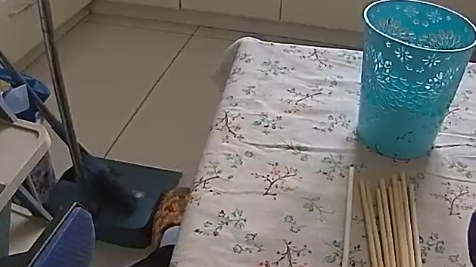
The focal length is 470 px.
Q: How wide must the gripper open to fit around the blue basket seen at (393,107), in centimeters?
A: 11 centimeters
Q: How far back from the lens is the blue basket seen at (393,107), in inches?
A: 20 inches
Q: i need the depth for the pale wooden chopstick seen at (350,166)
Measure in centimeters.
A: 53 centimeters
